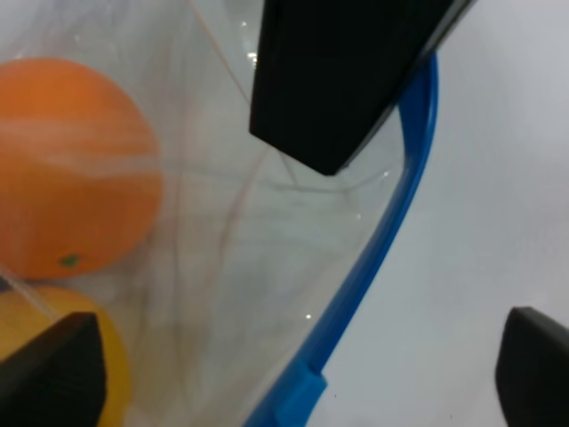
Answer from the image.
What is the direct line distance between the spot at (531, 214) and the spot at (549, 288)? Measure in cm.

Measured point to point, the spot at (531, 214) and the spot at (549, 288) are 3.2 cm apart.

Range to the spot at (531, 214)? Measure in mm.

Measured from the camera, the spot at (531, 214) is 233 mm away.

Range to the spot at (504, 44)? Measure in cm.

Looking through the camera, the spot at (504, 44) is about 24.9 cm away.

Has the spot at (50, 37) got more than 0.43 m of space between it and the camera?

No

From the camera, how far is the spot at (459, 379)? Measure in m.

From where the picture was taken, the spot at (459, 379) is about 0.224 m away.

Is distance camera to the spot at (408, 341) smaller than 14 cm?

No

